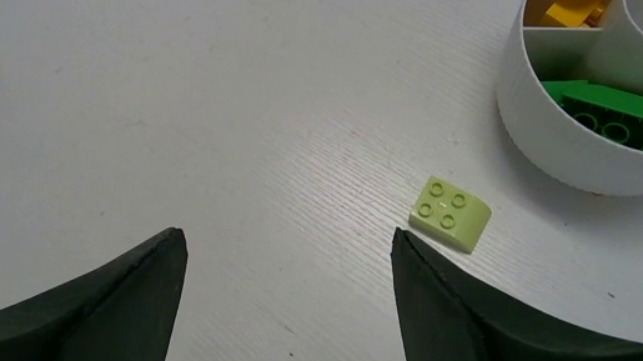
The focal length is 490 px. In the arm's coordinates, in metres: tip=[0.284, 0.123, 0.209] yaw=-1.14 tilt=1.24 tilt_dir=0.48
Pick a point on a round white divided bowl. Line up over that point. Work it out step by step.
Round white divided bowl: pixel (576, 155)
Spot straight below the gripper: (339, 310)
Offset right in the image ≈ 0.140 m
Offset up in the image ≈ 0.077 m
Image right, in the arm's axes = (cos(yaw), sin(yaw)) = (cos(-1.14), sin(-1.14)) = (0.418, -0.909)
Image up, in the arm's axes = (-sin(yaw), cos(yaw)) = (0.909, 0.418)
Move = offset right × image right + offset up × image up = 0.140 × (0.418, -0.909) + 0.077 × (0.909, 0.418) = (0.129, -0.095) m
Target = tip + move = (0.284, 0.123) + (0.129, -0.095) = (0.413, 0.028) m
Distance to move = √(0.129² + (-0.095)²) = 0.160 m
Already lined up (within 0.02 m)? 0.160 ≥ 0.02, so no
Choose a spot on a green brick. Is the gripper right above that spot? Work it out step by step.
Green brick: pixel (448, 214)
Spot straight below the gripper: (339, 310)
Offset right in the image ≈ 0.074 m
Offset up in the image ≈ 0.058 m
Image right, in the arm's axes = (cos(yaw), sin(yaw)) = (cos(-1.14), sin(-1.14)) = (0.418, -0.909)
Image up, in the arm's axes = (-sin(yaw), cos(yaw)) = (0.909, 0.418)
Move = offset right × image right + offset up × image up = 0.074 × (0.418, -0.909) + 0.058 × (0.909, 0.418) = (0.084, -0.043) m
Target = tip + move = (0.284, 0.123) + (0.084, -0.043) = (0.368, 0.080) m
Distance to move = √(0.084² + (-0.043)²) = 0.094 m
Lined up (within 0.02 m)? 0.094 ≥ 0.02, so no
